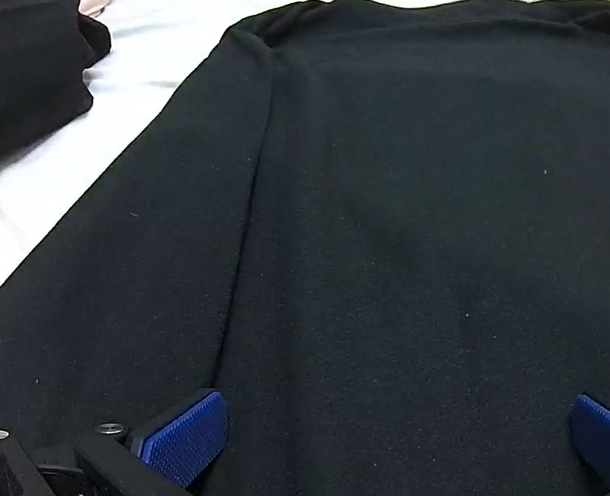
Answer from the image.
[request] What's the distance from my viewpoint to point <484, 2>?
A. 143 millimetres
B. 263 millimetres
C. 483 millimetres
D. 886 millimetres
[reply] C.
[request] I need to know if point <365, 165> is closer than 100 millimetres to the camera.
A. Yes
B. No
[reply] B.
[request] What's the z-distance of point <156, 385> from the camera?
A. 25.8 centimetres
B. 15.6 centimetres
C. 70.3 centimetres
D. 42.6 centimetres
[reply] B.
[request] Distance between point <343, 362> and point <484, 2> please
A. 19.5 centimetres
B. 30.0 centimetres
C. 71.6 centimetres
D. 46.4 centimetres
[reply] D.
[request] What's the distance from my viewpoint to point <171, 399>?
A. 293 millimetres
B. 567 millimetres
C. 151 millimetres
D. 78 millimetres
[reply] C.
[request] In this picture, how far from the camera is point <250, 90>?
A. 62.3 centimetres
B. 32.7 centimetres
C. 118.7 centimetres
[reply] B.
